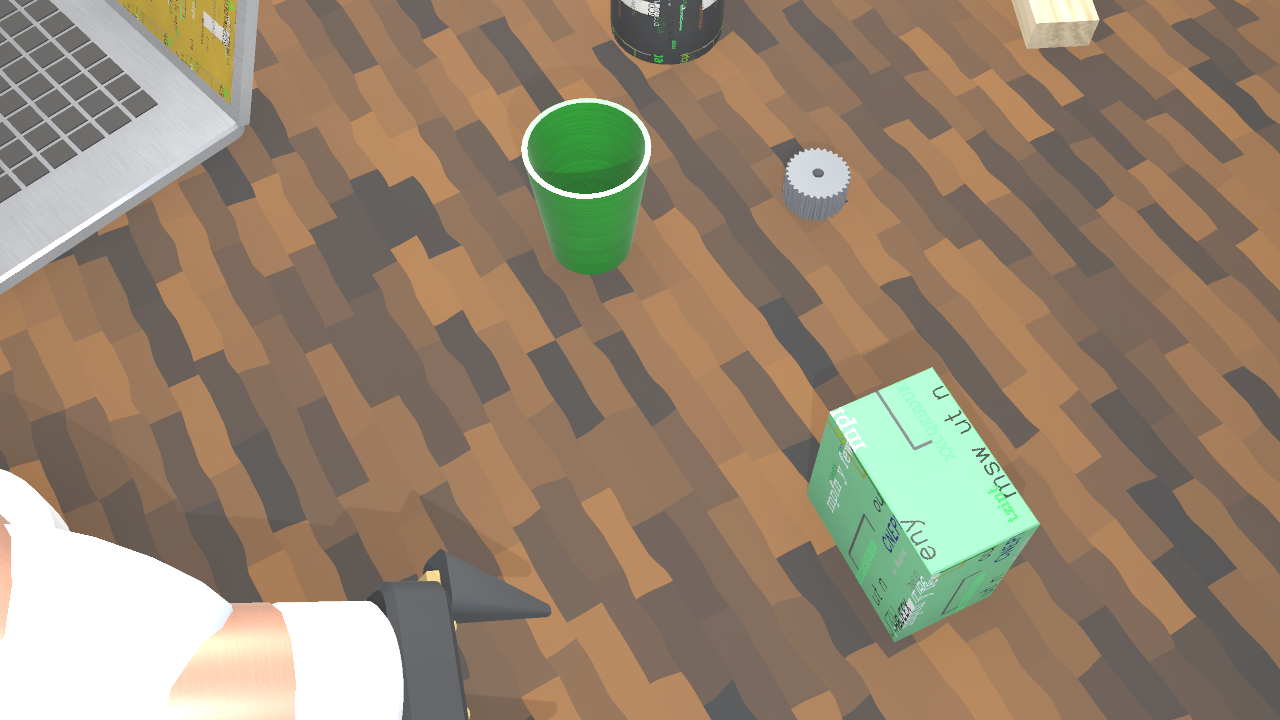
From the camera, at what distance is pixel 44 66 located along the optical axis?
2.602 feet

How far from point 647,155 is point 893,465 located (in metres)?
0.215

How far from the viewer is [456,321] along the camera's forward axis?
2.339ft

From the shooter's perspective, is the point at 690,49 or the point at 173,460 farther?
the point at 690,49

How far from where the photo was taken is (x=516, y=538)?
0.646 meters

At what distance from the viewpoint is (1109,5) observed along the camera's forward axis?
84.2 centimetres

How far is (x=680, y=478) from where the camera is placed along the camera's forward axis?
0.664 metres

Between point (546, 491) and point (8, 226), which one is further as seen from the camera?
point (8, 226)

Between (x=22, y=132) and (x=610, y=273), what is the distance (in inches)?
14.60

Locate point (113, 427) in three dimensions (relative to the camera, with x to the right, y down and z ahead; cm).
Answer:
(-28.3, 3.6, 67.8)

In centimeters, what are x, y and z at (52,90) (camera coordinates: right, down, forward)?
(-36.6, -16.8, 78.4)

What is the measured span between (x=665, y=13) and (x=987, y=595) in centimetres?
39.0

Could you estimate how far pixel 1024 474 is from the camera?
666mm

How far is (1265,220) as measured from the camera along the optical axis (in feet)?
2.465

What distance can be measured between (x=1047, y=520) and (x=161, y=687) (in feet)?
1.452

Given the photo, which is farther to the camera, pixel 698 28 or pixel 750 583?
pixel 698 28

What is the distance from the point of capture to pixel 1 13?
816 mm
